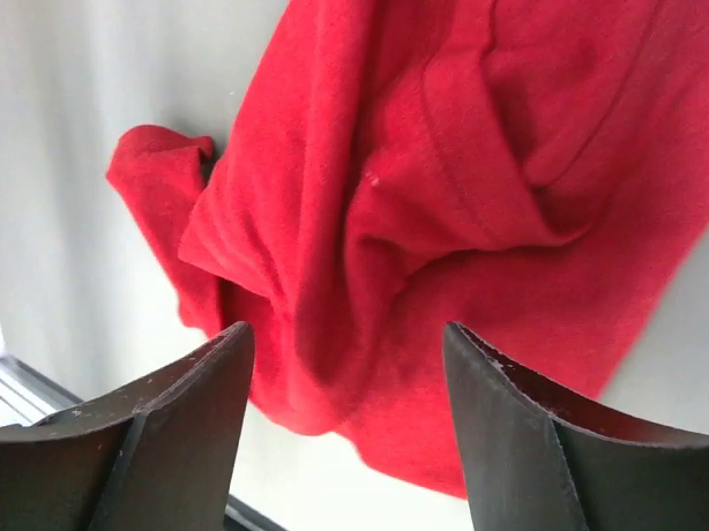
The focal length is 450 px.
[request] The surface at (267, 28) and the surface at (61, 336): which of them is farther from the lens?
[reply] the surface at (61, 336)
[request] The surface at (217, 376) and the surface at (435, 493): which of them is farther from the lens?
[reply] the surface at (435, 493)
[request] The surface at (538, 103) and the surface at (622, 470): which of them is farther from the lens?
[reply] the surface at (538, 103)
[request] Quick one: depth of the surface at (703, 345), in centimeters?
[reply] 14.2 centimetres
